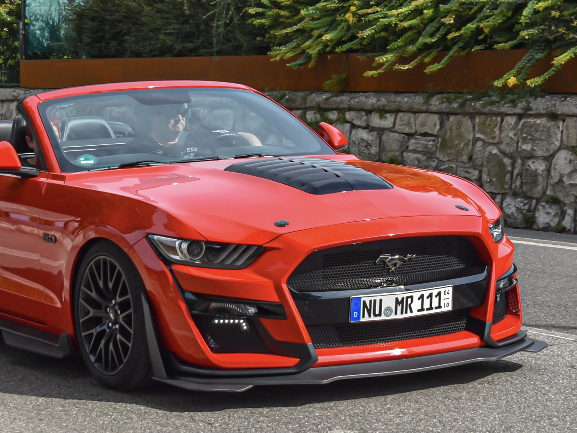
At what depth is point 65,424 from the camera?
16.2 ft

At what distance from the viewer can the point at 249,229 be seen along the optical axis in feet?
16.4

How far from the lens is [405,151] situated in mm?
14124

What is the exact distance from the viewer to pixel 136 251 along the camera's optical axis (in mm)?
5095

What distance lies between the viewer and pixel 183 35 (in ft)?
59.4

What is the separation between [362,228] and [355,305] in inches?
13.1

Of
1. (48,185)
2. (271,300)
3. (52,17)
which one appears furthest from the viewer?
(52,17)

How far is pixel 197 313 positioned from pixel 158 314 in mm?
194

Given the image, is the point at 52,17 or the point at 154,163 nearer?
the point at 154,163

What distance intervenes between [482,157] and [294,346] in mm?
8587

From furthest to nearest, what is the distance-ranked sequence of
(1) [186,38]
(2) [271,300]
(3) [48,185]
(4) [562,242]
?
(1) [186,38] > (4) [562,242] > (3) [48,185] > (2) [271,300]

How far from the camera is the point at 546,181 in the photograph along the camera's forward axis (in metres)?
12.5

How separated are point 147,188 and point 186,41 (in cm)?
1298

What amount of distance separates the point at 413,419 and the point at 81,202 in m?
1.85

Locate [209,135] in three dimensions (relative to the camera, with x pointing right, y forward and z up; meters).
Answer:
(-0.43, 6.44, 0.45)

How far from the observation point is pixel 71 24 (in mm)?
20598

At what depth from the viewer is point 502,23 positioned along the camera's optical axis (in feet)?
43.2

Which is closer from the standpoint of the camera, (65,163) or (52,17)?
(65,163)

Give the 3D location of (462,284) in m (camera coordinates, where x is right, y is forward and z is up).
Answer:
(0.78, 5.29, -0.30)

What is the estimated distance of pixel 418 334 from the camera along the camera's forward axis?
17.2 feet

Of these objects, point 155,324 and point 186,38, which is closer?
point 155,324

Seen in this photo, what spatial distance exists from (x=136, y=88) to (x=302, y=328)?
230 centimetres

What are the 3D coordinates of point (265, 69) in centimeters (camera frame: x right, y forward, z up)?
(-32, 1613, 202)
